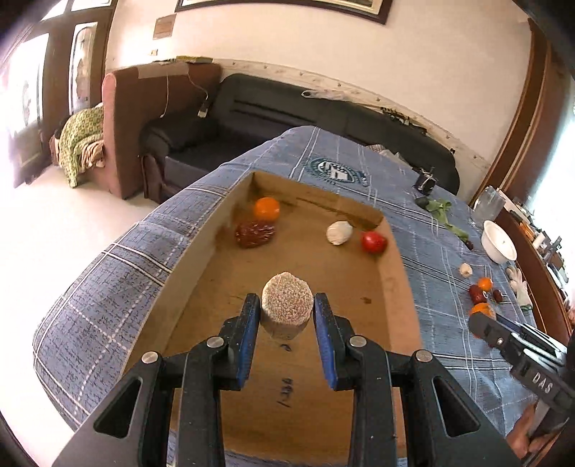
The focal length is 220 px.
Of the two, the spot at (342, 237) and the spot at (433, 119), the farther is the spot at (433, 119).
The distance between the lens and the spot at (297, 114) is 49.1 in.
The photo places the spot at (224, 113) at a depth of 52.3 in.
